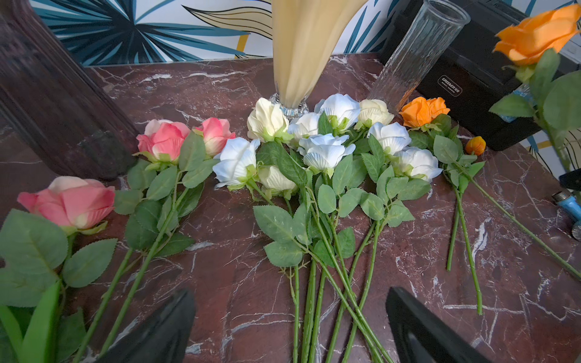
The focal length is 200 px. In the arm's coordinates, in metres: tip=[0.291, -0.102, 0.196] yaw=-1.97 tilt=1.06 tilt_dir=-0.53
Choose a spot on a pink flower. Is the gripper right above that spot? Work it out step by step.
Pink flower: at (215, 129)
Where the gripper would land: (256, 311)
Offset right in the picture ≈ -0.088 m
Offset up in the picture ≈ 0.221 m
Picture right, in the arm's axes = (cos(yaw), sin(yaw)) = (cos(-1.97), sin(-1.97)) = (-0.389, -0.921)
Picture up, in the arm's axes = (-sin(yaw), cos(yaw)) = (0.921, -0.389)
Move = offset right * picture right + offset up * picture up = -0.088 * (-0.389, -0.921) + 0.221 * (0.921, -0.389) = (0.238, -0.005) m
Goal = tip + move = (0.291, -0.102) + (0.238, -0.005) = (0.529, -0.107) m
Distance to move = sqrt(0.238^2 + (-0.005)^2) = 0.238 m
Lined up (within 0.02 m)? 0.238 >= 0.02, so no
